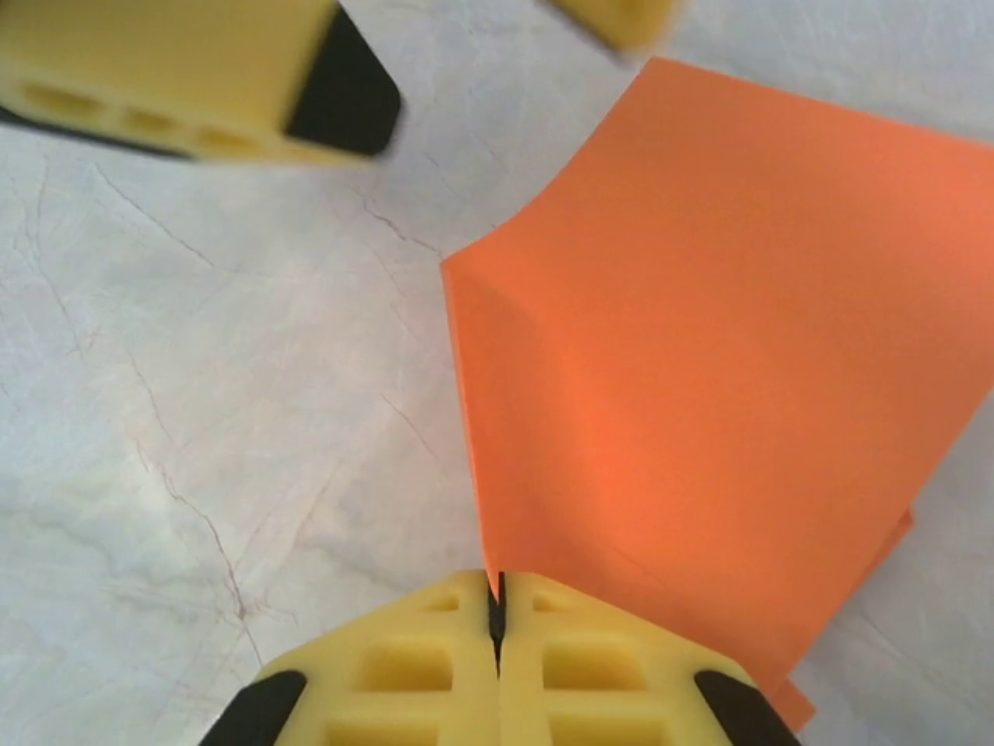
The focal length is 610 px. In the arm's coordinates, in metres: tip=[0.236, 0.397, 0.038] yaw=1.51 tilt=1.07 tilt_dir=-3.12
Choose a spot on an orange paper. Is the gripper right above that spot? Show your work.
Orange paper: pixel (722, 341)
Where the gripper would land: (518, 640)
Offset right in the image ~ 0.047 m
Offset up in the image ~ 0.060 m
Image right, in the arm's axes = (cos(yaw), sin(yaw)) = (cos(1.51), sin(1.51)) = (0.061, 0.998)
Image up, in the arm's axes = (-sin(yaw), cos(yaw)) = (-0.998, 0.061)
Move = offset right * image right + offset up * image up = 0.047 * (0.061, 0.998) + 0.060 * (-0.998, 0.061) = (-0.057, 0.051) m
Target = tip + move = (0.236, 0.397) + (-0.057, 0.051) = (0.179, 0.448) m
Length of the move = sqrt((-0.057)**2 + 0.051**2) = 0.076 m
Lined up (within 0.02 m)? 0.076 >= 0.02, so no
